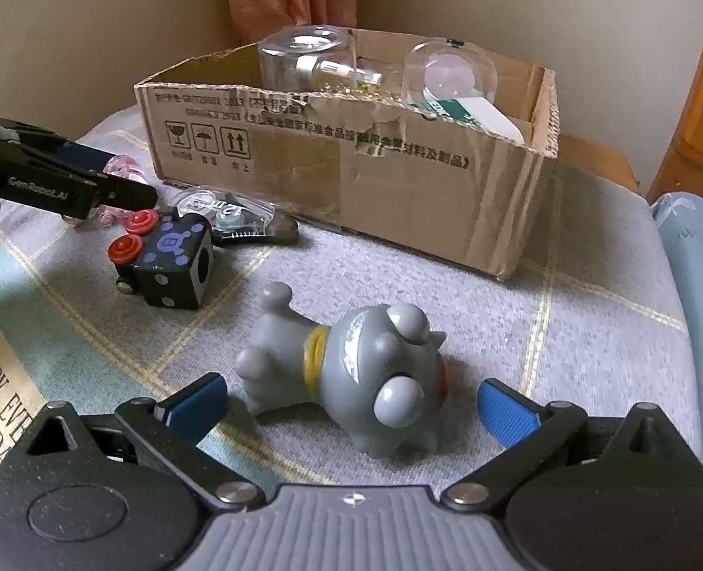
Work out how far the box seen at x=368, y=173 is from the camera's viewpoint. Use cm. No need to be exact. It may not be in the frame, in which case answer 'skip'.
It's roughly 18 cm from the lens.
Give the pixel coordinates of a grey figurine. It may not be in the frame, in which case answer 'skip'.
x=361, y=374
distance from camera to the point at x=554, y=392 in cm? No need to be exact.
15 cm or so.
